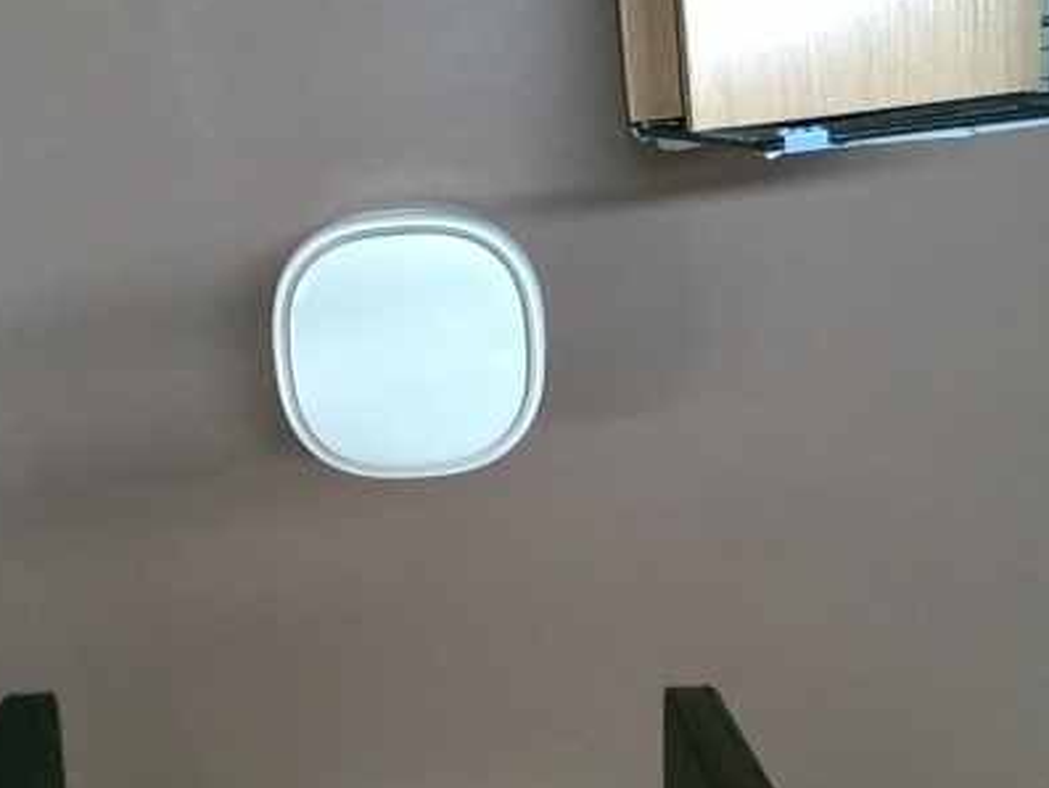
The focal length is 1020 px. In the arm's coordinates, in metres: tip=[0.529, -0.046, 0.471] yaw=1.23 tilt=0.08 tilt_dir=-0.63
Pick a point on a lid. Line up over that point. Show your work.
Lid: at (410, 308)
Spot straight below the gripper: (436, 293)
Error right in the picture ≈ -0.013 m
Error up in the picture ≈ -0.007 m
Picture right, in the arm's axes = (cos(yaw), sin(yaw)) = (cos(1.23), sin(1.23)) = (0.334, 0.942)
Picture up, in the arm's axes = (-sin(yaw), cos(yaw)) = (-0.942, 0.334)
Move = error right * picture right + error up * picture up = -0.013 * (0.334, 0.942) + (-0.007) * (-0.942, 0.334) = (0.002, -0.015) m
Goal = tip + move = (0.529, -0.046) + (0.002, -0.015) = (0.531, -0.061) m
Distance to move = sqrt(0.002^2 + (-0.015)^2) = 0.015 m
Lined up to begin with (within 0.02 m)? 0.015 < 0.02, so yes
